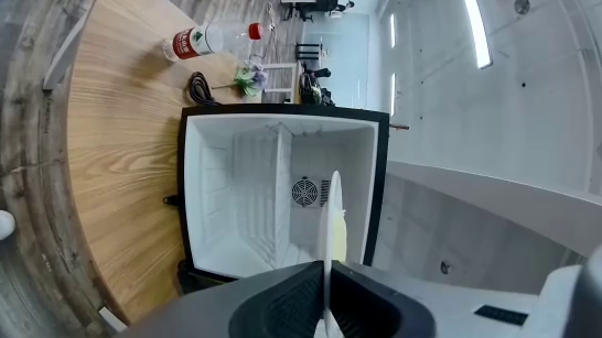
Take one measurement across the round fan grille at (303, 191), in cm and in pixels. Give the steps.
True size ≈ 8.3 cm
Edges: (295, 183), (314, 202)
Size in pixels = √((314 - 295)² + (202 - 183)²) = 27 px
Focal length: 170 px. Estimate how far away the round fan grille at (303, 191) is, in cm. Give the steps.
Distance from the camera = focal length × true size / size in pixels = 170 × 8.3 / 27 = 52.3 cm
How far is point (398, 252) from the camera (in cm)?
417.2
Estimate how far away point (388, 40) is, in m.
4.068
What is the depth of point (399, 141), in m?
4.840
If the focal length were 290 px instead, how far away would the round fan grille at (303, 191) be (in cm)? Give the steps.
Distance from the camera = focal length × true size / size in pixels = 290 × 8.3 / 27 = 89.1 cm
